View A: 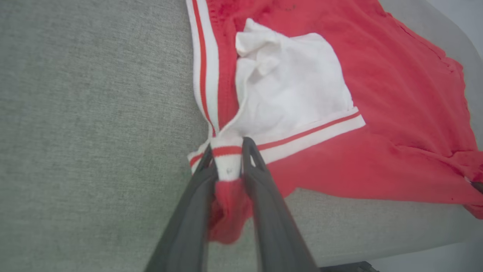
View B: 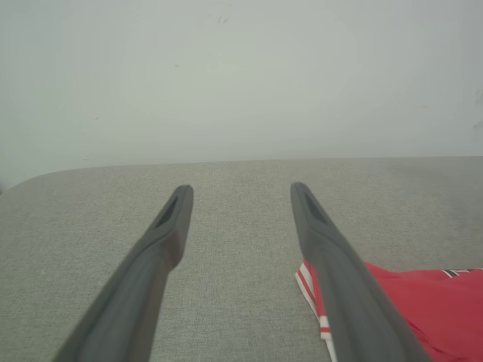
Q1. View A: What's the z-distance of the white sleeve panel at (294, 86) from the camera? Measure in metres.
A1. about 0.143 m

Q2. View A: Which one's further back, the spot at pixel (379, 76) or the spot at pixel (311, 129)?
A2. the spot at pixel (379, 76)

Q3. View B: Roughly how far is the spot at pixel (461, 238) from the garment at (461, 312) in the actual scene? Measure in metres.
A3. about 0.139 m

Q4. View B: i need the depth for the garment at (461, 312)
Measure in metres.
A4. about 0.190 m

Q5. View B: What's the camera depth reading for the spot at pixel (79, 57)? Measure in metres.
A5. about 0.551 m

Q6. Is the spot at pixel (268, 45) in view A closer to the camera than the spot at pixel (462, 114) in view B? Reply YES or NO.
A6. YES

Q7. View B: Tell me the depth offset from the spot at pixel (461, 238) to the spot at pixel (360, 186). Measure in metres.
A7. about 0.105 m

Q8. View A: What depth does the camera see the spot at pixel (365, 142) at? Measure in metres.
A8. about 0.174 m

